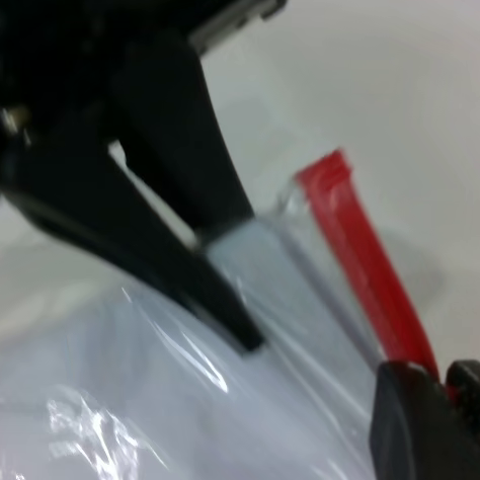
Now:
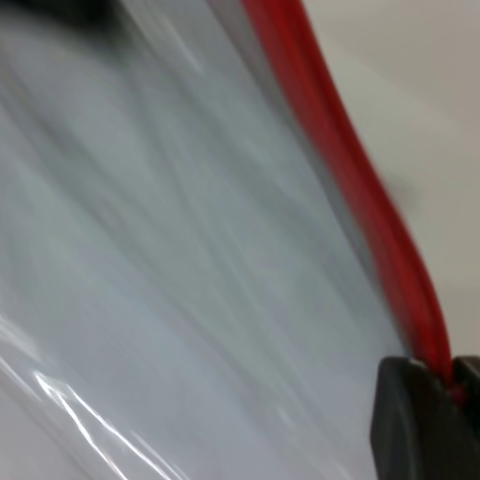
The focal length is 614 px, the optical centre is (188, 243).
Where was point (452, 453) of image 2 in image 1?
on the gripper
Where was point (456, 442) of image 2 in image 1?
on the gripper
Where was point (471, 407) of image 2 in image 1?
on the gripper
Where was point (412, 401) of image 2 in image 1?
on the gripper
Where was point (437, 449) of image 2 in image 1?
on the gripper
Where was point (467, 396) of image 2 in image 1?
on the gripper
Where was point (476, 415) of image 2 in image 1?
on the gripper
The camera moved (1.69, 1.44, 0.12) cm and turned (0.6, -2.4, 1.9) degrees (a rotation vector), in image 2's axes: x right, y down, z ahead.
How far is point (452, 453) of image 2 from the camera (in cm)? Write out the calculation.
In image 1: it moves with the camera, so can't triangulate
Depth ≈ 9.2 cm
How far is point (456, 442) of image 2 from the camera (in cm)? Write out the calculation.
In image 1: it moves with the camera, so can't triangulate
Depth ≈ 9.5 cm
